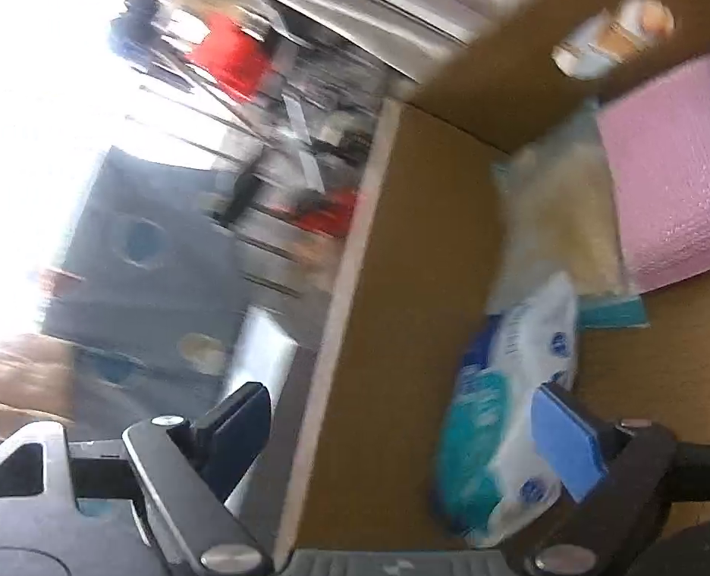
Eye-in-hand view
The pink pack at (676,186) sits 0.227 meters from the camera.
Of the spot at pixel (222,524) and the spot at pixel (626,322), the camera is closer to the spot at pixel (222,524).
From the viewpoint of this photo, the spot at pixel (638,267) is 0.242 meters away.
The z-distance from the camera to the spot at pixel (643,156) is 0.249 meters.
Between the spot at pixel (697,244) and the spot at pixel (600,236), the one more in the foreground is the spot at pixel (697,244).
